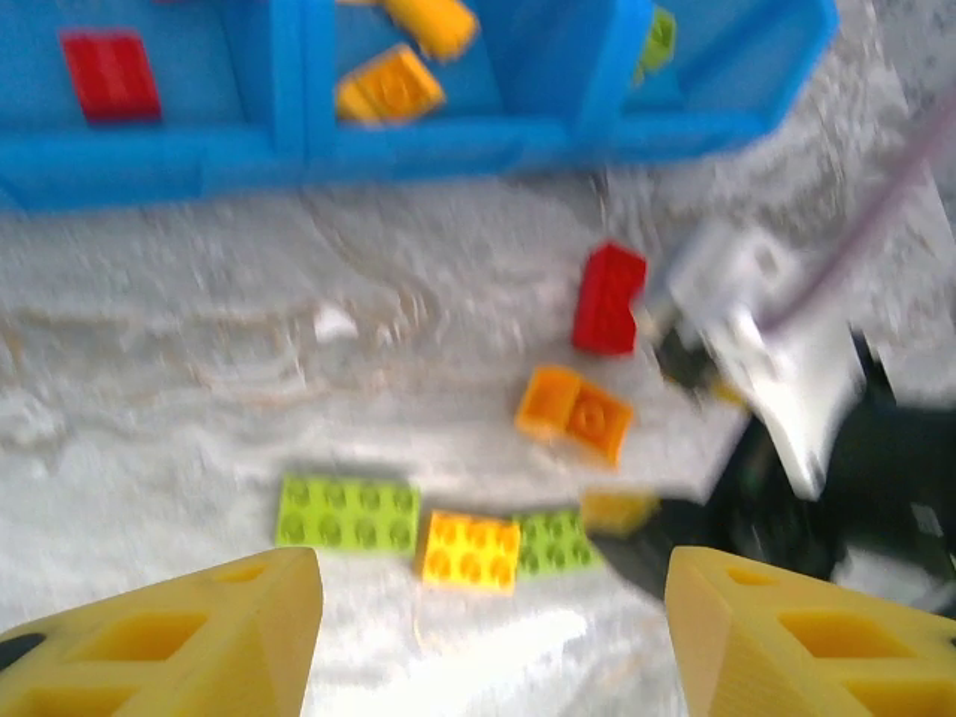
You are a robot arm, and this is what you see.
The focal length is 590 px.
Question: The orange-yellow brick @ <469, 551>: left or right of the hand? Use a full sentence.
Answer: From the hand's current position, the orange-yellow brick @ <469, 551> is to the left.

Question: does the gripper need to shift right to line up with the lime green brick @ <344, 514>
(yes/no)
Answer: No.

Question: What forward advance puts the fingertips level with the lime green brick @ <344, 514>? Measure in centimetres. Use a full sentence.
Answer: Along the tool axis, the lime green brick @ <344, 514> sits beyond the tool tip by 14.0 centimeters.

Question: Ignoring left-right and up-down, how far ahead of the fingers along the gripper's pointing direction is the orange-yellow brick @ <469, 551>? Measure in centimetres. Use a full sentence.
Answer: The forward distance from the fingertips along the gripper's axis to the orange-yellow brick @ <469, 551> is 14.9 centimeters.

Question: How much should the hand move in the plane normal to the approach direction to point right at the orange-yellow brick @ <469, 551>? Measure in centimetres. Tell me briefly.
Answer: Move the gripper 1.1 centimeters left and 13.7 centimeters down.

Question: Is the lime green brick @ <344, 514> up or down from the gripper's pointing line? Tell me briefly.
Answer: The gripper should go down.

